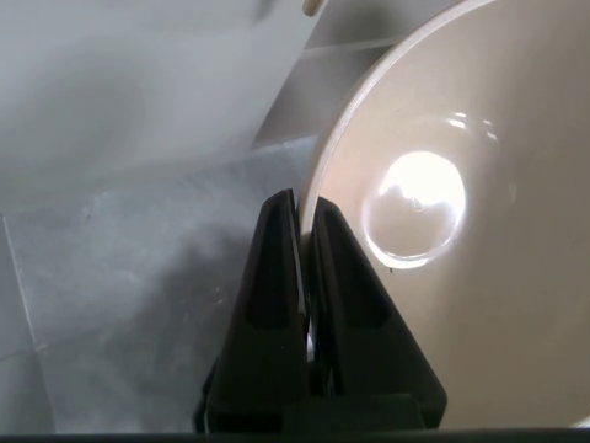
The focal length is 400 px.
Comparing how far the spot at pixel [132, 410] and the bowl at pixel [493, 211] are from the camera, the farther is the spot at pixel [132, 410].
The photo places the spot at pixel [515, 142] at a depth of 6.8 inches.
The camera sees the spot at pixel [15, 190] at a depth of 18.8 inches.
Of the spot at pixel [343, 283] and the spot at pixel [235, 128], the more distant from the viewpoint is the spot at pixel [235, 128].
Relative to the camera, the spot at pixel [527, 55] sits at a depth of 5.7 inches.
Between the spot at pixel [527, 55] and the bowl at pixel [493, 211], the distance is 2.6 inches.
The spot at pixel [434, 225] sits 7.3 inches from the camera.
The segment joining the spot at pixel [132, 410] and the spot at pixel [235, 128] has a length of 20.9 inches.
